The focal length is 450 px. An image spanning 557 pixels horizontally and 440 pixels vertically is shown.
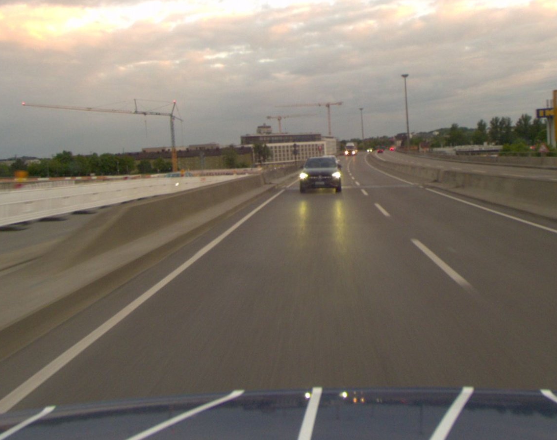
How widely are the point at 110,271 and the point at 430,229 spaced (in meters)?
6.64

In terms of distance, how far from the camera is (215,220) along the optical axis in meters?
11.2

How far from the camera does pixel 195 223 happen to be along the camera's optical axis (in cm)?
1085

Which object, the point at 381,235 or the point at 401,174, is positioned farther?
the point at 401,174

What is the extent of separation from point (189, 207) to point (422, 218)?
590cm

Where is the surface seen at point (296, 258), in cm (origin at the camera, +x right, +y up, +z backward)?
(35, -62, -761)

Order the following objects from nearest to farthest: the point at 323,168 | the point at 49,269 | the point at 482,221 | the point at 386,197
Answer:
the point at 49,269
the point at 482,221
the point at 386,197
the point at 323,168

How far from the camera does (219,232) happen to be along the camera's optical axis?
10462mm

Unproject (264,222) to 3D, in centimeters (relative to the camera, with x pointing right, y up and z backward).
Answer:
(-31, -3, -1183)

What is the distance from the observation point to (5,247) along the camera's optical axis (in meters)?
11.0

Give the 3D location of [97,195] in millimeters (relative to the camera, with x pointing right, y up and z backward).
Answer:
(-7052, 1044, -18466)

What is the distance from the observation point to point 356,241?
886cm

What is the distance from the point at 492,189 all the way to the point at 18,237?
1432 centimetres

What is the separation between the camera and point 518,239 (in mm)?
8342

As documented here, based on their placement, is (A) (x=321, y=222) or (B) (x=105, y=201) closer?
(A) (x=321, y=222)

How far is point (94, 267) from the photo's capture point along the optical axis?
21.7 ft

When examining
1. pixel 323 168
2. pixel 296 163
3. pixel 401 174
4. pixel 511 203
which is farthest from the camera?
pixel 296 163

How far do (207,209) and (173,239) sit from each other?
3.88 meters

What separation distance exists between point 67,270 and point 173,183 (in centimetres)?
2237

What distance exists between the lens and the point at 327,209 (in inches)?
550

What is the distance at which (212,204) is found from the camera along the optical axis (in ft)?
42.9

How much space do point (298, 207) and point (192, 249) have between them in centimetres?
653

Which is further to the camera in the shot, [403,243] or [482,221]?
[482,221]
